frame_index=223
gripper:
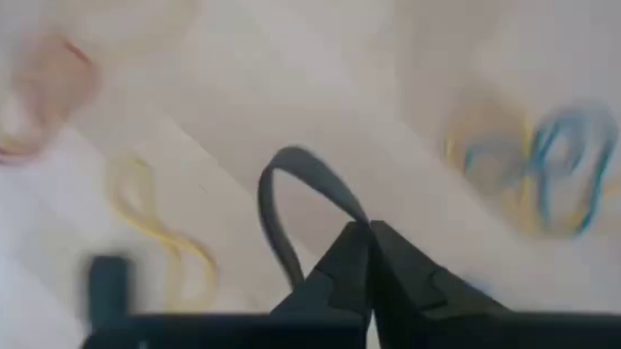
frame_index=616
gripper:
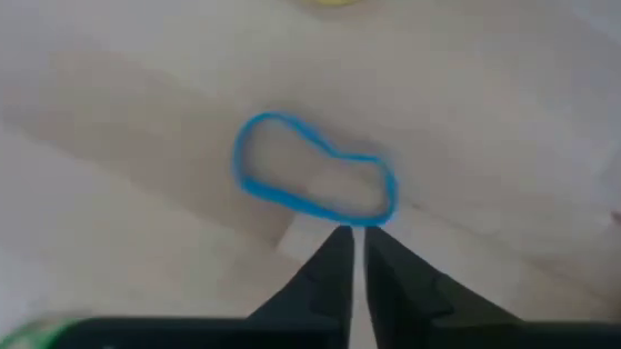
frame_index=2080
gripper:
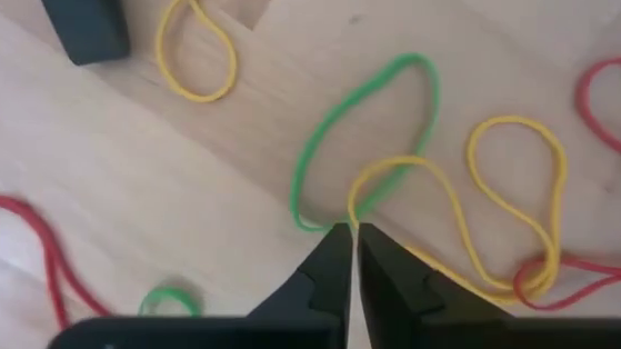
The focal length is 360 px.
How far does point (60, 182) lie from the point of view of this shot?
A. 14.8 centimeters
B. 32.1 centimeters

A.

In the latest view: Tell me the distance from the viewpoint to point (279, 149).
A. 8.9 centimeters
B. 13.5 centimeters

B.

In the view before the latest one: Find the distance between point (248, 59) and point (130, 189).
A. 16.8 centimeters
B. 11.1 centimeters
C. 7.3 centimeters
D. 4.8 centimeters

C.

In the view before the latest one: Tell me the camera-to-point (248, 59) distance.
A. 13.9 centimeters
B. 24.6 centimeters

A.

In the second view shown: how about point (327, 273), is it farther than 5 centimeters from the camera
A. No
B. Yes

B.

